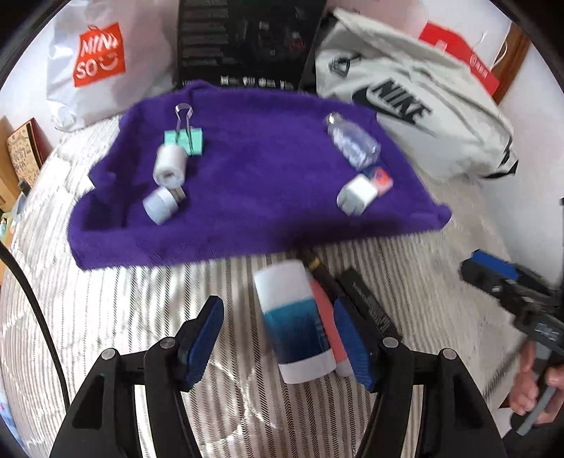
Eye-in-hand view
**With the origin at the pink jar and x increasing to the left in the image, is the white roll's x coordinate positive or negative?**
Positive.

**In the picture, if the pink jar slid a little to the right, would the sideways gap between the pink jar and the white roll widen?**
Yes.

**Would the blue-and-white tube take up more of the picture if it were relocated to the pink jar's position?**
No.

**Shifting my gaze from the green binder clip to the blue-and-white tube in this shot, do my eyes move right or left?**
Right.

**Is the horizontal gap from the green binder clip to the left edge bigger than half the image width?**
No.

